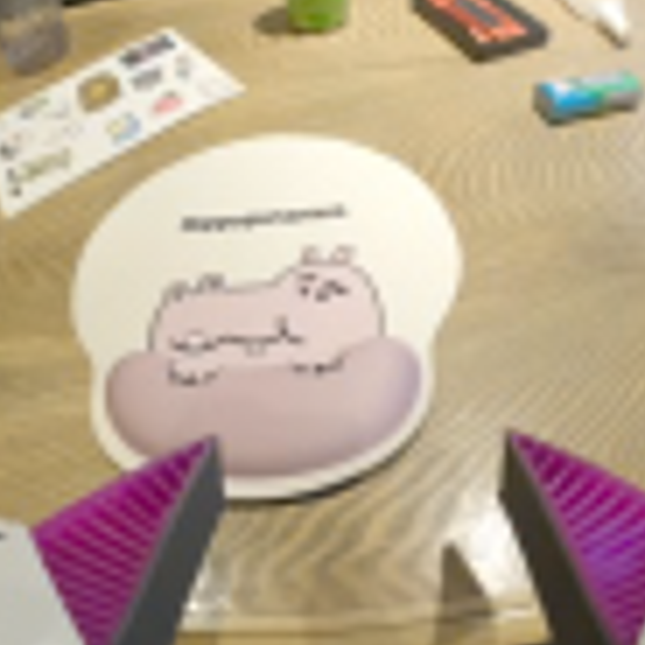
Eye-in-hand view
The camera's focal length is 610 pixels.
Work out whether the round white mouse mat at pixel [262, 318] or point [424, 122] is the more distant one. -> Point [424, 122].
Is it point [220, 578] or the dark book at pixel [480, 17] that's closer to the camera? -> Point [220, 578].
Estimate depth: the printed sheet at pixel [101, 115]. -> 461 millimetres.
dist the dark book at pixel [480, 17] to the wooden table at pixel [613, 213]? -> 229 millimetres.
